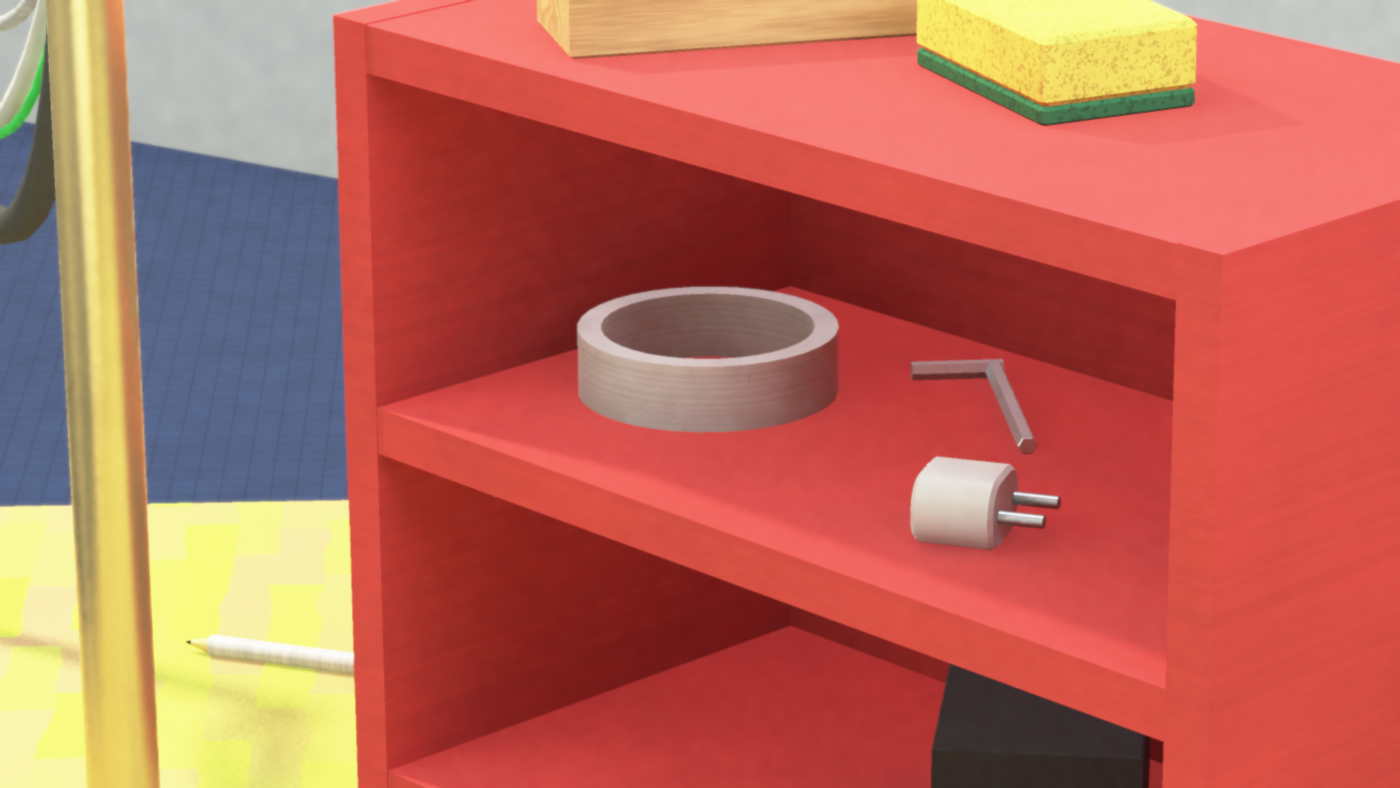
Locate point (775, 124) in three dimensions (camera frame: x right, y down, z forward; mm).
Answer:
(24, -85, 1481)

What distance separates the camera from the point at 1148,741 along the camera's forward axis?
1.651 m

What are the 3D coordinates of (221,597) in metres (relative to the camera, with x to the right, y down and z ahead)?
(-0.195, 0.083, 1.909)

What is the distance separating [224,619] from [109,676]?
350mm

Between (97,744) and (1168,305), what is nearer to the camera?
(97,744)

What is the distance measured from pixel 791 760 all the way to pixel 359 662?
16.1 centimetres

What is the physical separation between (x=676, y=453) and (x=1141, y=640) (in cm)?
22.7

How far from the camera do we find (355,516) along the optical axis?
1674mm

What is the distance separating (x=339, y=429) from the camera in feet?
16.454

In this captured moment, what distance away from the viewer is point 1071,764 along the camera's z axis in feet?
5.241

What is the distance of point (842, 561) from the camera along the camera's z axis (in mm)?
1503

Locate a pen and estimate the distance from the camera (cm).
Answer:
[275,653], 183.5 cm

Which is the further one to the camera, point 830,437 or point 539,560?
point 539,560

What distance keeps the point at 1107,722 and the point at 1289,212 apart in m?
0.294

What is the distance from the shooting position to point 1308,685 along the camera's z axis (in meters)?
1.419

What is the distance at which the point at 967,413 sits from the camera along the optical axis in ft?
5.385

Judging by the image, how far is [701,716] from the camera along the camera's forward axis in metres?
1.742

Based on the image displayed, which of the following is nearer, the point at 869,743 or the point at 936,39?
the point at 936,39
